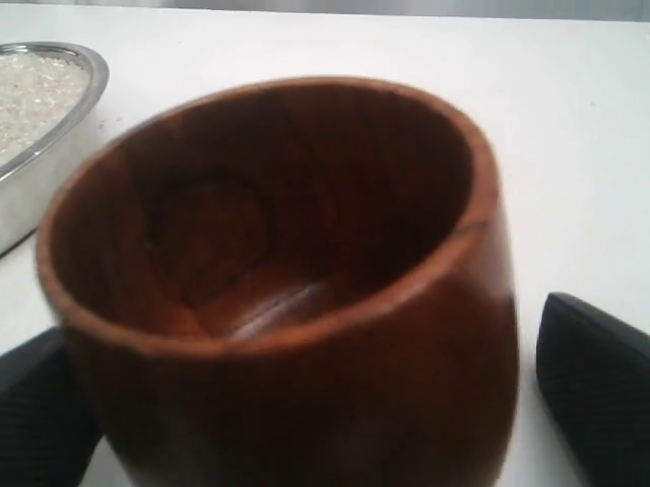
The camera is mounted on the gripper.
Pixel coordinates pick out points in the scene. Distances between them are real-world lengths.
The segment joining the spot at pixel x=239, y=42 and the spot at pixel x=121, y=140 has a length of 29.6 centimetres.
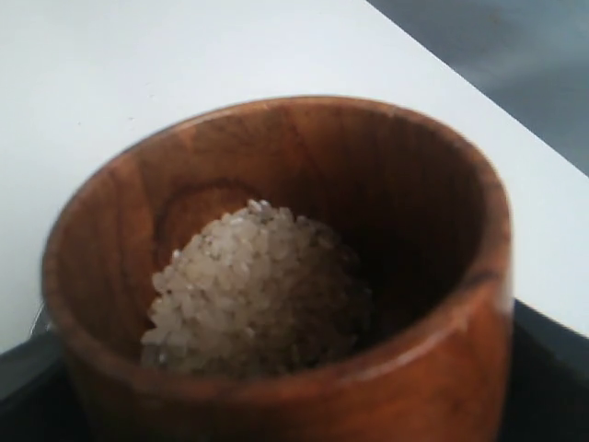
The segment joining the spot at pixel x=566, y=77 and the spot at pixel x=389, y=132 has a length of 54.9 centimetres.
